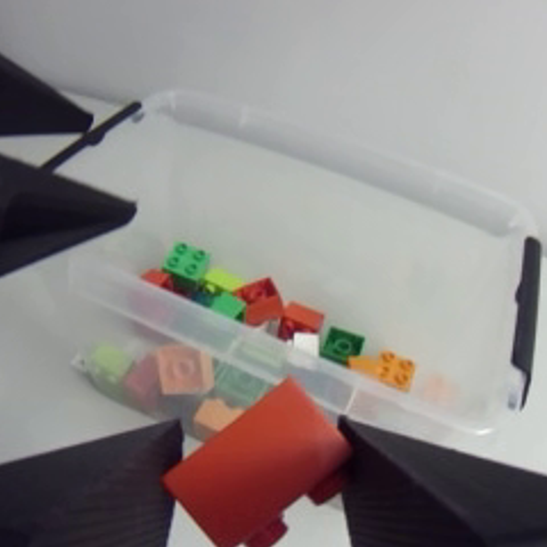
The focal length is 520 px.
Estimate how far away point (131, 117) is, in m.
0.328
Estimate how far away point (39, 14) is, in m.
0.668
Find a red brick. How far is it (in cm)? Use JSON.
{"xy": [245, 486], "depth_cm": 9.4}
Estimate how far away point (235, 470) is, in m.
0.095
